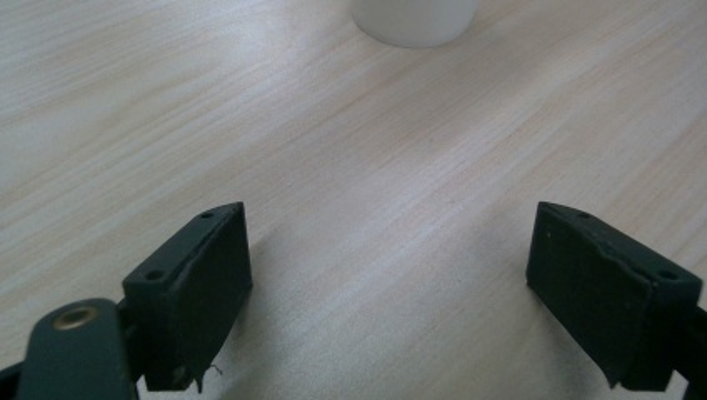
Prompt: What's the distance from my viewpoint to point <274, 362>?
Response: In this image, the depth of point <274, 362> is roughly 9.8 centimetres.

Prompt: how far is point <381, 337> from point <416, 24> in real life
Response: A string stretched from point <416, 24> to point <381, 337> would measure 12.7 centimetres.

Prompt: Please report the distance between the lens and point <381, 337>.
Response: The distance between the lens and point <381, 337> is 10.1 centimetres.

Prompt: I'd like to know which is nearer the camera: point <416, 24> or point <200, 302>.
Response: Looking at point <416, 24> and point <200, 302>, the camera sits closer to point <200, 302>.

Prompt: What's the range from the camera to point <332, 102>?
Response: From where the picture was taken, point <332, 102> is about 14.2 centimetres away.

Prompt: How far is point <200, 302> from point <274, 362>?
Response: Measured in 3D, the distance from point <200, 302> to point <274, 362> is 3.9 centimetres.

